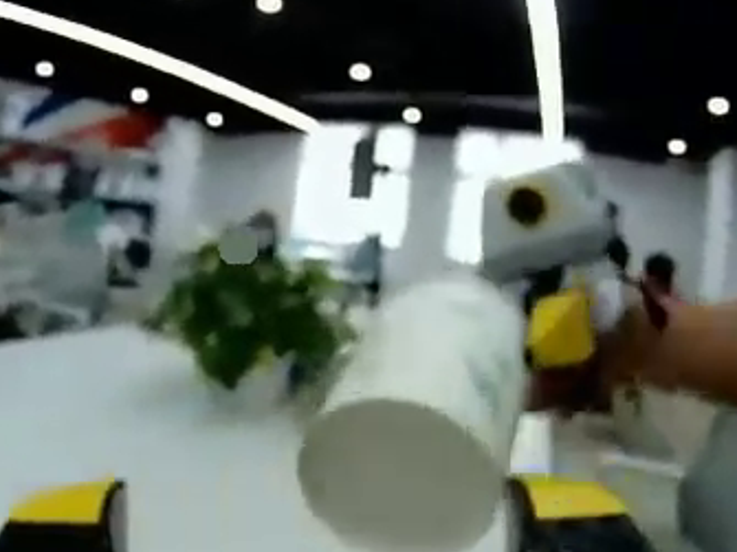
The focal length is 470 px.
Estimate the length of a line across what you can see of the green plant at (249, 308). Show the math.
True size ≈ 32.9 cm
Endpoints: (191, 257), (320, 370)
Size in the image = √((320 − 191)² + (370 − 257)²) = 171 px
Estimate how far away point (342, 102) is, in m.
5.373
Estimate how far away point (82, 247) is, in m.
2.596
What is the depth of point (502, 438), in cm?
10.3
